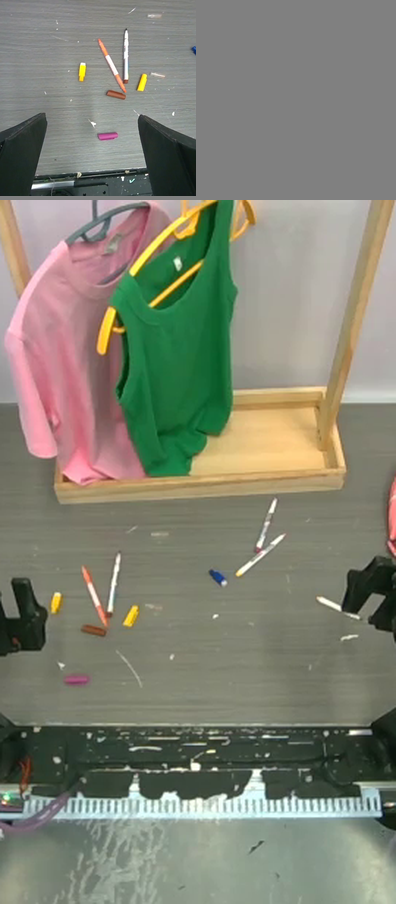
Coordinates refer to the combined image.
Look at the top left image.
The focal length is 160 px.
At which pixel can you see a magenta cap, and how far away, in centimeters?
(107, 136), 33.6 centimeters

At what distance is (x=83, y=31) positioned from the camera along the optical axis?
36.9cm

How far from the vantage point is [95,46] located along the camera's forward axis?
36.9 centimetres

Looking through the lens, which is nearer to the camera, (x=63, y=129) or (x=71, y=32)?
(x=63, y=129)

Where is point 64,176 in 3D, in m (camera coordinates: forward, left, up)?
(0.325, 0.069, -0.161)

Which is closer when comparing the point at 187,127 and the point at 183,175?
the point at 183,175

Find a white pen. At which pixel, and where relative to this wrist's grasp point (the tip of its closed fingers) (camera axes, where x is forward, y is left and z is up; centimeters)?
[125, 55], offset (21.9, -7.0, 11.5)

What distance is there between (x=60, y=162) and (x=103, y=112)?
0.451 ft

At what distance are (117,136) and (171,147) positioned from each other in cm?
26.1

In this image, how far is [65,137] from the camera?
332 mm

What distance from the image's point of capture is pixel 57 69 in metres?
0.35

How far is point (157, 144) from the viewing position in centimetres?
10.5

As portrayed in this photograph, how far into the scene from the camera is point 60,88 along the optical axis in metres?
0.34

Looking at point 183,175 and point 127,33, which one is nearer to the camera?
point 183,175

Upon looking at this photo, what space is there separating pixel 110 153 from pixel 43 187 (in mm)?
151

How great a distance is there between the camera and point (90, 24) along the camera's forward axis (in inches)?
14.74

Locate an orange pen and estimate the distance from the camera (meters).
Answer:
[111, 65], 0.361 meters

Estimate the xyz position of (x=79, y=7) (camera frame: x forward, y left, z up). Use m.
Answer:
(0.376, 0.044, 0.215)

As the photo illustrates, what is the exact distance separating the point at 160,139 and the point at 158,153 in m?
0.01

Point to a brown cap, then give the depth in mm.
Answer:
(116, 94), 350 mm

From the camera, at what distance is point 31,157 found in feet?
0.36
